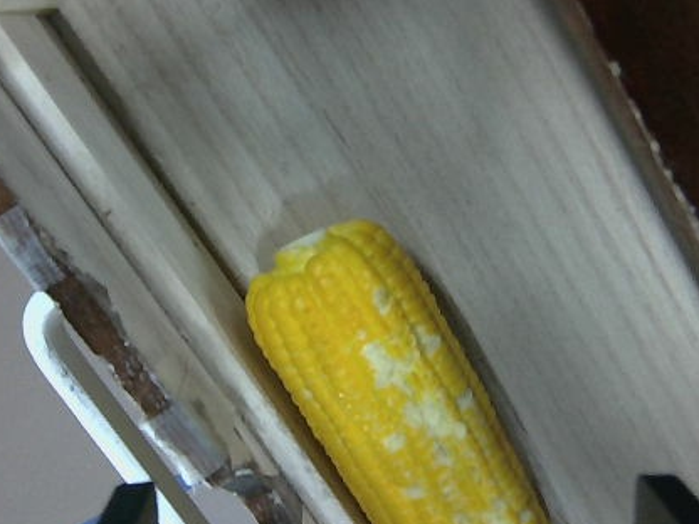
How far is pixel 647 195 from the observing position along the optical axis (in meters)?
0.246

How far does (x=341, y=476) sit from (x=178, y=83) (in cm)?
12.7

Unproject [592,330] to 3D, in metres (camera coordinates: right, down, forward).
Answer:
(0.079, 0.022, 0.259)

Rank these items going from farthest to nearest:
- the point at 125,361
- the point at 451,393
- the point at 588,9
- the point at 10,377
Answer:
the point at 10,377
the point at 451,393
the point at 125,361
the point at 588,9

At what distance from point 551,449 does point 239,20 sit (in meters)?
0.175

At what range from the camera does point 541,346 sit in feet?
0.857

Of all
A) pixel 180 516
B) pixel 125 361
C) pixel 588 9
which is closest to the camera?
pixel 588 9

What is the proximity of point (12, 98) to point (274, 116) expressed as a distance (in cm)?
7.6

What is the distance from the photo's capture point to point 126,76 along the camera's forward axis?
0.763ft

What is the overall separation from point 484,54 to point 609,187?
5.8cm

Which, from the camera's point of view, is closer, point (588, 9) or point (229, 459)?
point (588, 9)

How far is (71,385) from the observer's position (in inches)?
8.93

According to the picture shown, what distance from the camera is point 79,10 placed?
22.7 centimetres

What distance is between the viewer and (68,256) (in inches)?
7.01

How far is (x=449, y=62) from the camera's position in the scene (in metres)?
0.235

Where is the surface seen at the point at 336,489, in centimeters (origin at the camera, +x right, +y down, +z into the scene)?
(-0.4, 6.6, 22.9)

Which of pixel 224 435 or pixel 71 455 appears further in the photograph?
pixel 71 455

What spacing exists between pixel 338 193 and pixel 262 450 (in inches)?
3.18

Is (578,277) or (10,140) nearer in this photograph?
(10,140)

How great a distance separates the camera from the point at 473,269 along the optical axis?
254 mm

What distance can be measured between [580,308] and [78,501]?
0.919 feet

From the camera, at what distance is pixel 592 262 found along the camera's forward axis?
0.253m

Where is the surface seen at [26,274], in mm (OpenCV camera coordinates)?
(-74, 3, 177)
